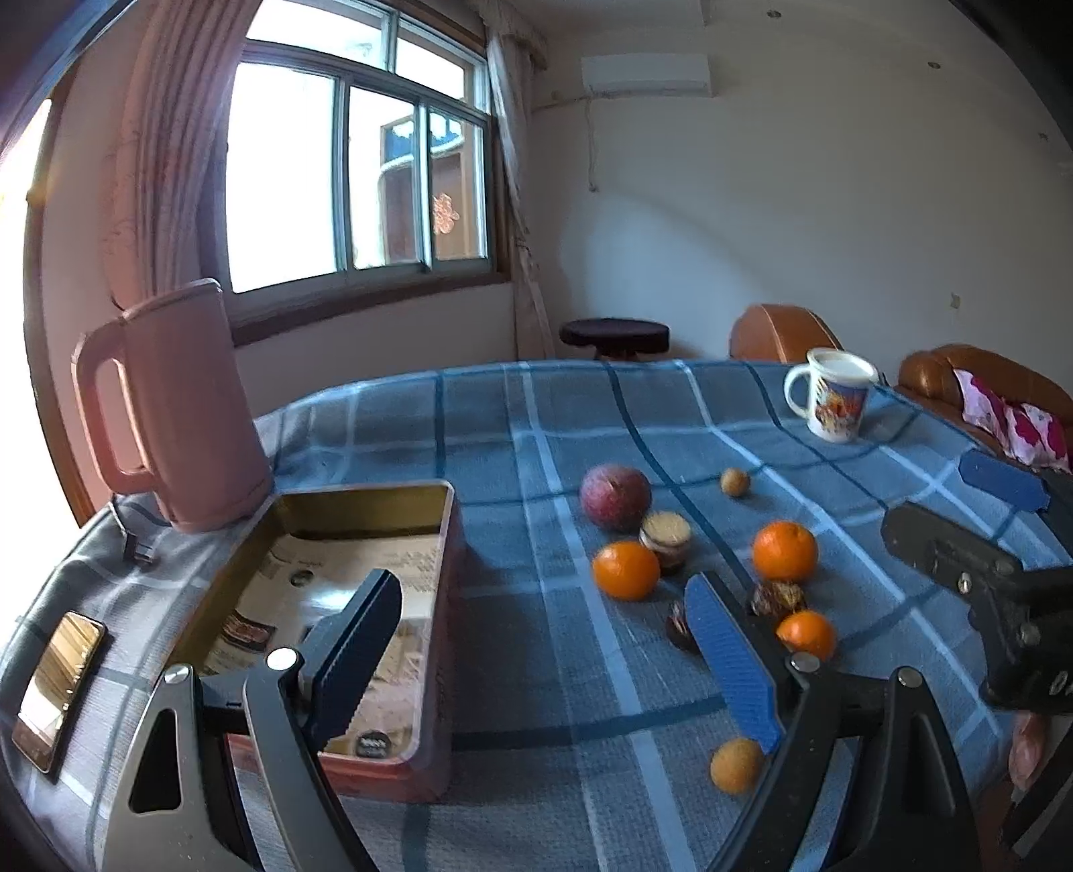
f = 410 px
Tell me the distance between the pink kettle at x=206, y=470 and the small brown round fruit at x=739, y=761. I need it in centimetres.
approx 44.6 centimeters
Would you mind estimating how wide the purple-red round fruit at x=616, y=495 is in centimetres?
roughly 5.1 centimeters
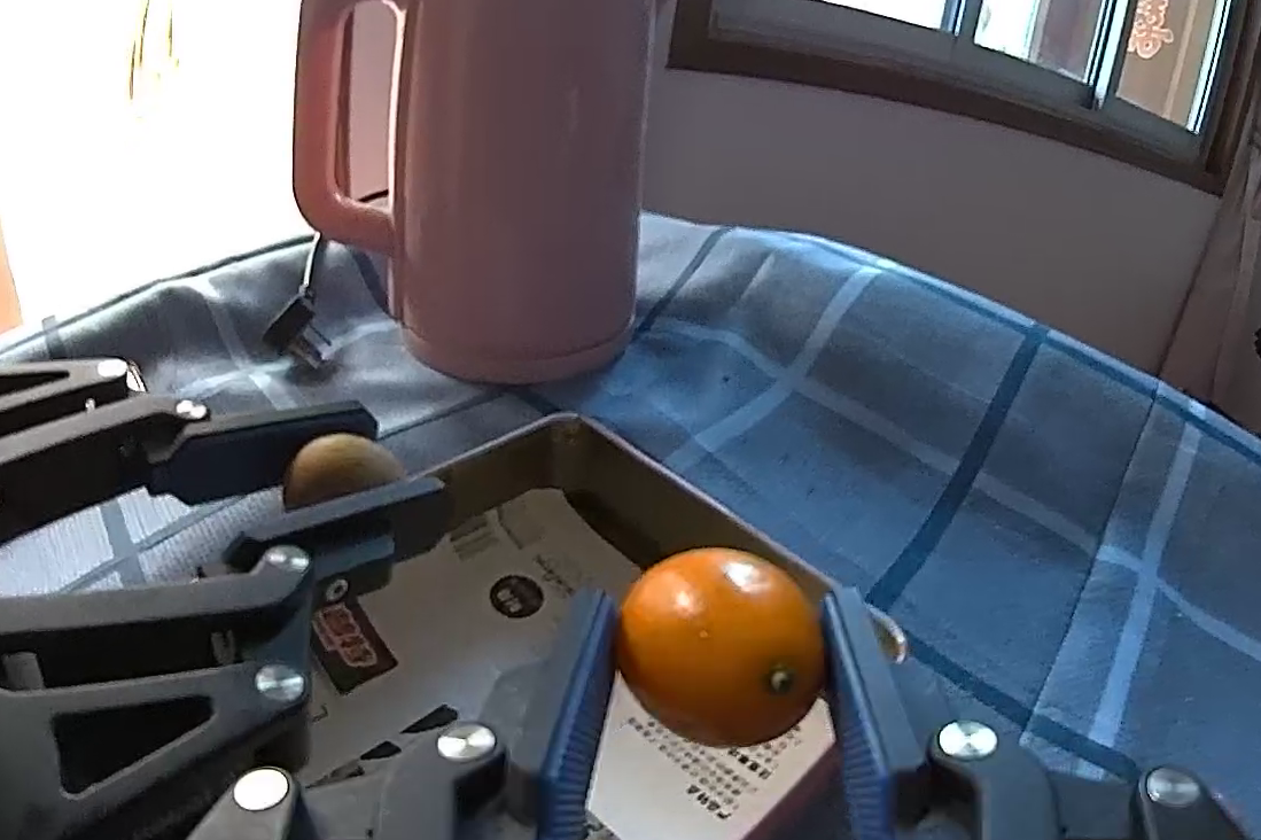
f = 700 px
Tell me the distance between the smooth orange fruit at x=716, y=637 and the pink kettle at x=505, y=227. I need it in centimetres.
approx 26.6 centimeters
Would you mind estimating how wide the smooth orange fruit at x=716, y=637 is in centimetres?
roughly 3.3 centimeters
